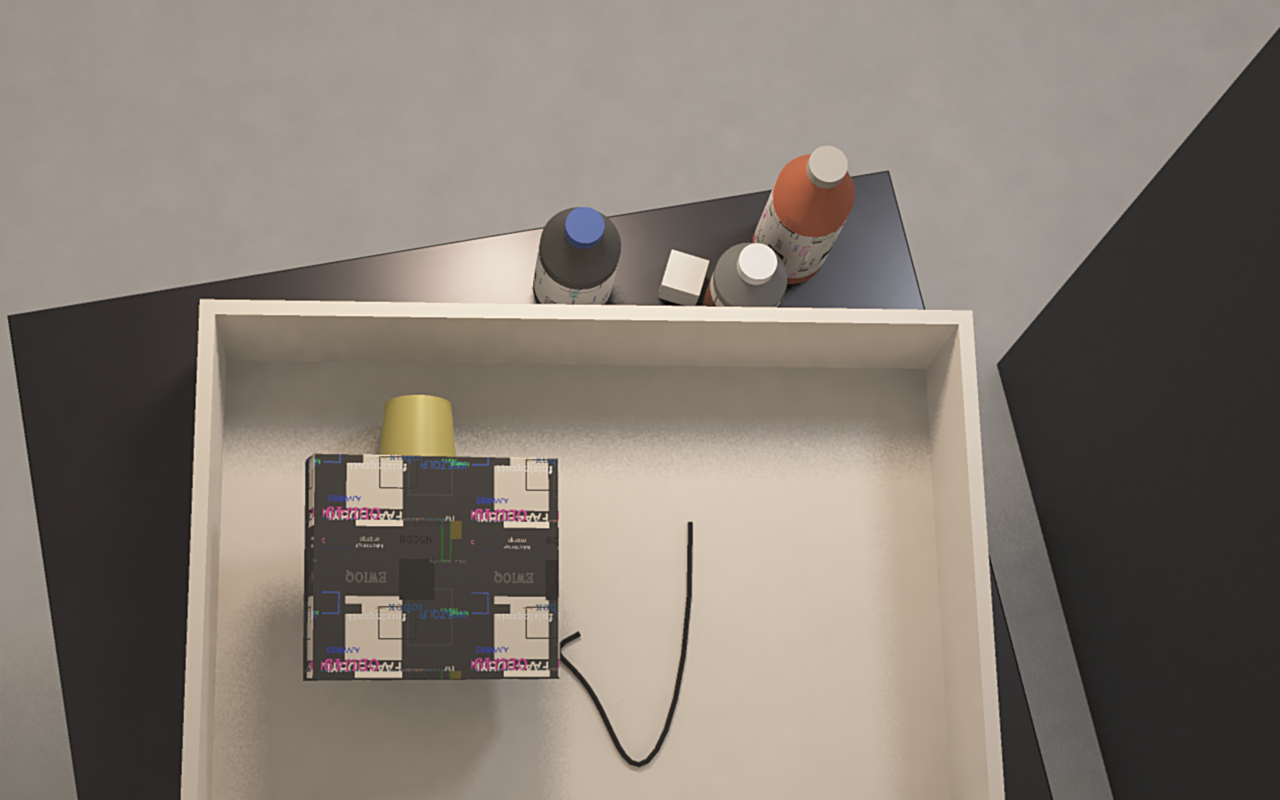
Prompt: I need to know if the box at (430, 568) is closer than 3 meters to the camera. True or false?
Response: true

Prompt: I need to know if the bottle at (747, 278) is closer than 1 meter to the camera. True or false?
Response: false

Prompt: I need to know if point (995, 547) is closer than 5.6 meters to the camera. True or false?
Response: true

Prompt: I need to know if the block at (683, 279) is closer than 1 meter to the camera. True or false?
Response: false

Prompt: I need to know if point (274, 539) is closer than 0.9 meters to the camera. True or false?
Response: false

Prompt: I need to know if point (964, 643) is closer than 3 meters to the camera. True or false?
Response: true

